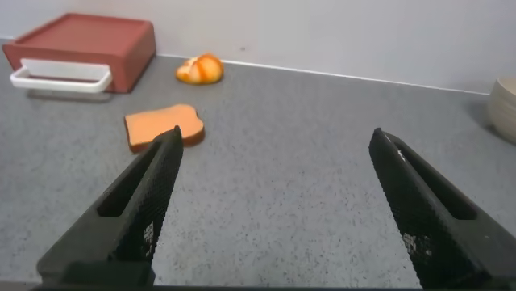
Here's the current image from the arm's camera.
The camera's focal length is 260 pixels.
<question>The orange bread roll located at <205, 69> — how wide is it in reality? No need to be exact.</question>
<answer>About 61 millimetres</answer>
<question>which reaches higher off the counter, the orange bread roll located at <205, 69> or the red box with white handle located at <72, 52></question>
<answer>The red box with white handle</answer>
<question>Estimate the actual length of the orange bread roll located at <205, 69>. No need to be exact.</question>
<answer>About 94 millimetres</answer>
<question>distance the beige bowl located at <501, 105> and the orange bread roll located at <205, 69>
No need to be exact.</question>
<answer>About 611 millimetres</answer>
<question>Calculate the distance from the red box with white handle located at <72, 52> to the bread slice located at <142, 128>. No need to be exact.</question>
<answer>About 205 millimetres</answer>
